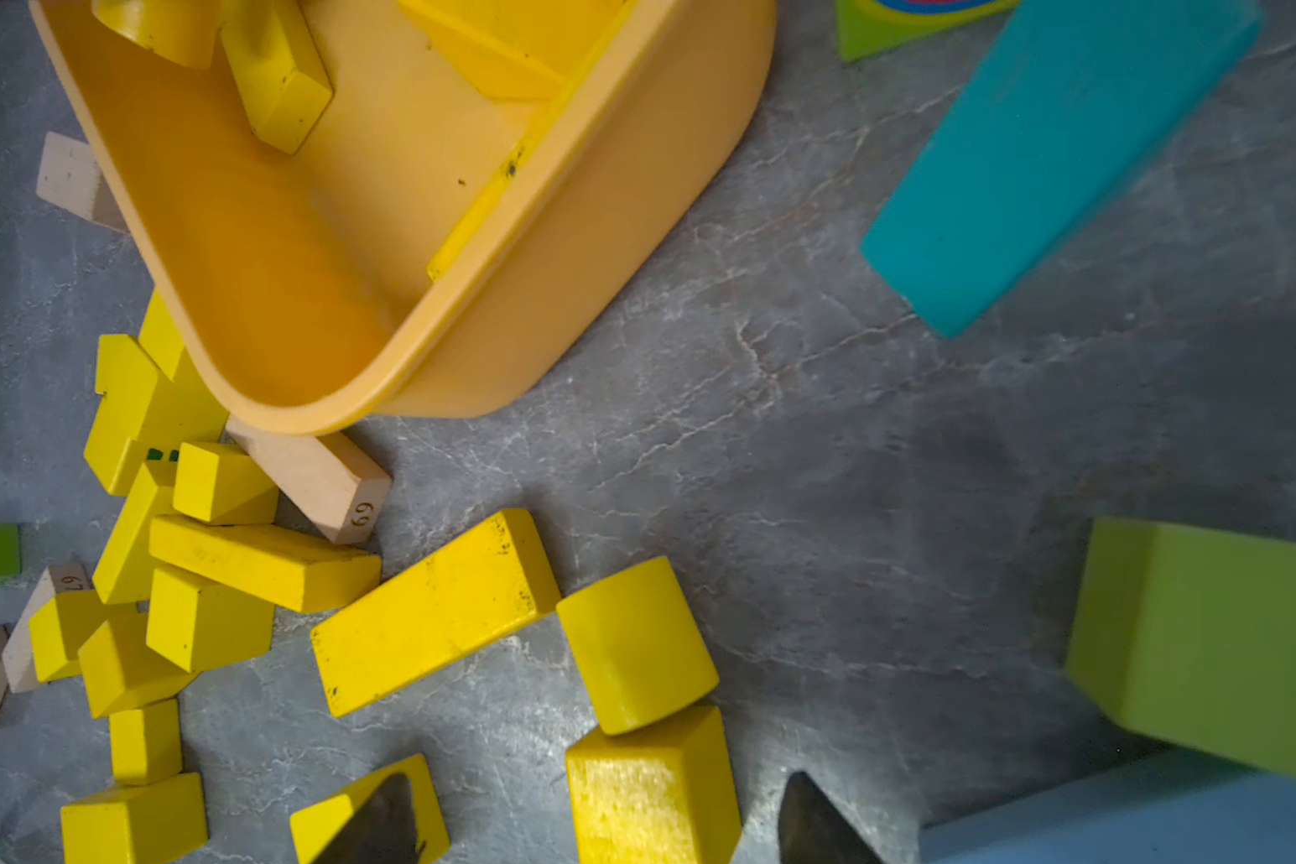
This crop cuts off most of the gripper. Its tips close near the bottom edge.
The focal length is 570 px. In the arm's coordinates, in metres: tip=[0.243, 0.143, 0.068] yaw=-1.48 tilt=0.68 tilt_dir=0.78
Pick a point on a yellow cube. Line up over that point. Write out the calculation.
Yellow cube: at (652, 806)
Where the gripper would land: (652, 752)
Gap right in the picture ≈ 0.000 m
Gap up in the picture ≈ -0.011 m
Picture right, in the arm's axes = (cos(yaw), sin(yaw)) = (cos(-1.48), sin(-1.48)) = (0.091, -0.996)
Picture up, in the arm's axes = (-sin(yaw), cos(yaw)) = (0.996, 0.091)
Move = gap right * picture right + gap up * picture up = 0.000 * (0.091, -0.996) + (-0.011) * (0.996, 0.091) = (-0.011, -0.001) m
Goal = tip + move = (0.243, 0.143) + (-0.011, -0.001) = (0.232, 0.142) m
Length of the move = sqrt((-0.011)^2 + (-0.001)^2) = 0.011 m
Lined up to begin with (within 0.02 m)? 0.011 < 0.02, so yes
